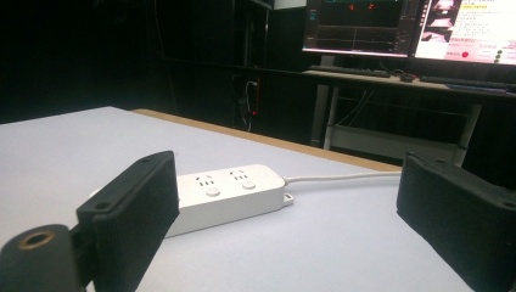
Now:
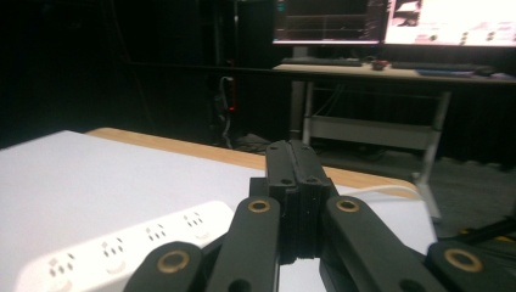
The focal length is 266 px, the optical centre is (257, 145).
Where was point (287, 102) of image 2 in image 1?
[310, 111]
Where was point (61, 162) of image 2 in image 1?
[108, 128]
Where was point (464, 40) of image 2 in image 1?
[498, 58]
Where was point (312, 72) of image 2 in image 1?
[340, 77]
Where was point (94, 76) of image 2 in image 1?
[131, 67]
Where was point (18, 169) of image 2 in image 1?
[72, 130]
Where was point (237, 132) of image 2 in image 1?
hidden
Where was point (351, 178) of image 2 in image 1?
[382, 166]
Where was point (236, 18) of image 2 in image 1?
[267, 27]
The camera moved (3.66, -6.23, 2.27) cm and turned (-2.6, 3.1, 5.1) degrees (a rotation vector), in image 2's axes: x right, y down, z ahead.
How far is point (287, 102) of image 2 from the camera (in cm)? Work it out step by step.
Match in image 1: (310, 111)
Lens distortion: small
Without the rotation = (310, 111) rotated by (2.6, -3.1, -5.1) degrees = (292, 95)
Disparity in y = 95 - 102 = -7 px, too small to triangulate
Depth by eye ≈ 203.8 cm
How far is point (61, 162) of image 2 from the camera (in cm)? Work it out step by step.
Match in image 1: (108, 128)
Lens distortion: small
Without the rotation = (108, 128) rotated by (2.6, -3.1, -5.1) degrees = (87, 130)
Disparity in y = 130 - 162 = -32 px
Pixels from centre = 130 - 145 = -15 px
Depth = (focal length * move down - pixels from centre * move ahead) / disparity = (266 * (-6.23) - (-15) * 2.27) / (-32) = (-1657.18 - (-34.05)) / (-32) = -1623.13 / (-32) = 50.7 cm
